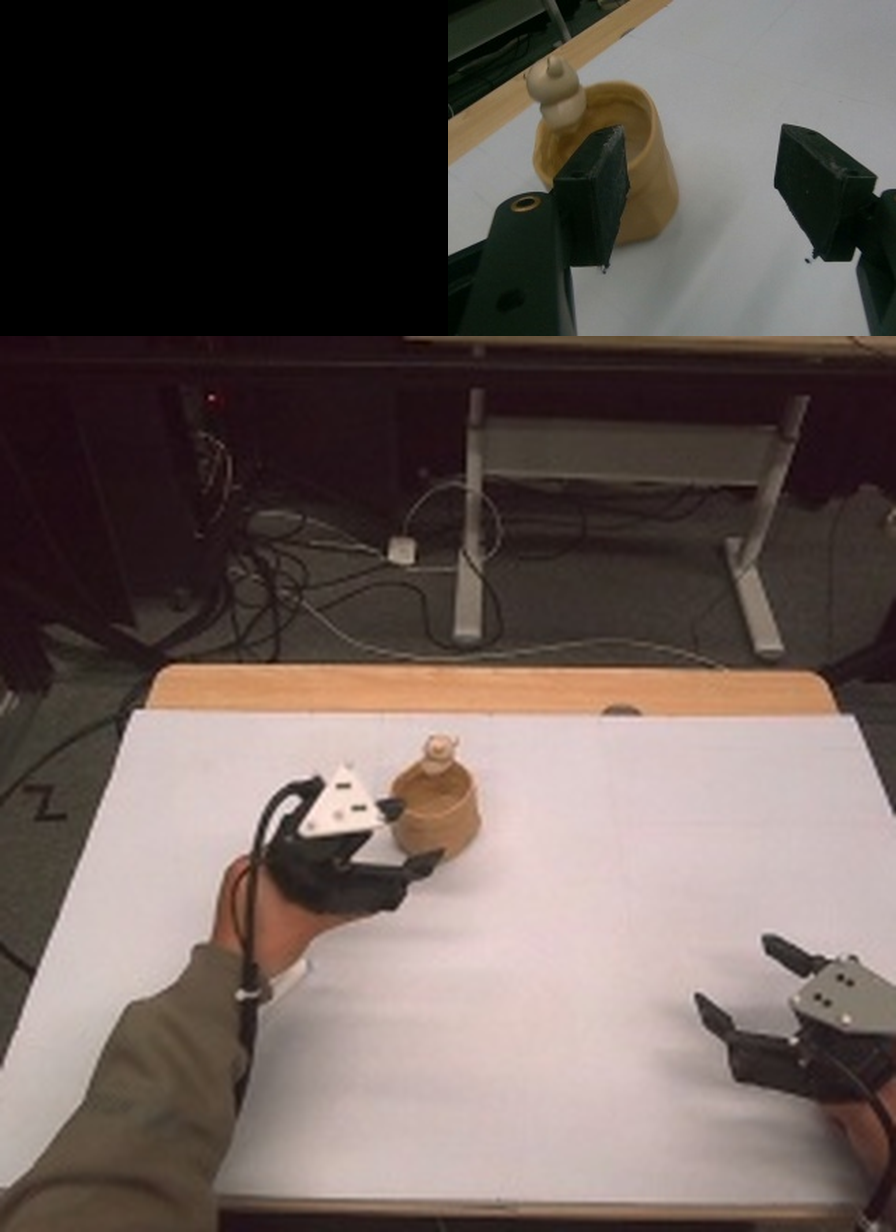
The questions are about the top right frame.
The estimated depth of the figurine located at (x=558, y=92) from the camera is 15.9 centimeters.
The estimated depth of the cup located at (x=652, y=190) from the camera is 17.1 centimeters.
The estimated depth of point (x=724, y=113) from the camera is 26.3 centimeters.
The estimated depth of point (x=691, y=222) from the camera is 20.4 centimeters.
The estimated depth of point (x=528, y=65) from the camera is 166.6 centimeters.
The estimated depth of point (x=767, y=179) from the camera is 21.5 centimeters.
